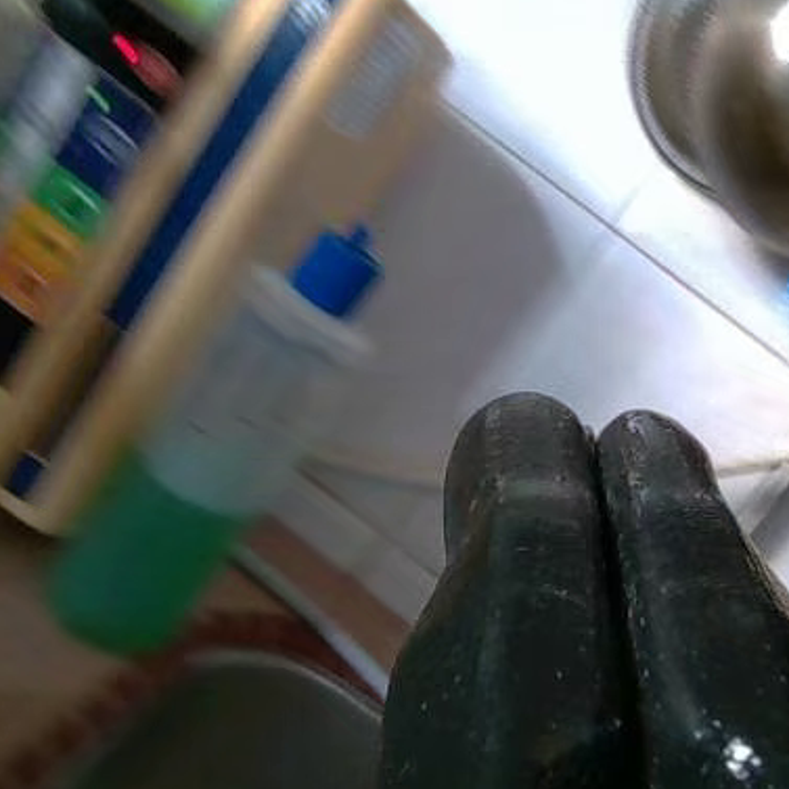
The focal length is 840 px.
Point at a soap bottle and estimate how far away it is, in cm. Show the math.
Location: (172, 509)
Edges: (87, 640), (368, 233)
Apparent size = √((368 - 87)² + (640 - 233)²) = 495 px
Actual size ≈ 20.6 cm
Depth = focal length × actual size / apparent size = 840 × 20.6 / 495 = 35.0 cm
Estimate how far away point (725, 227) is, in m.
0.491
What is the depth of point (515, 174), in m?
0.494
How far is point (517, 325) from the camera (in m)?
0.505
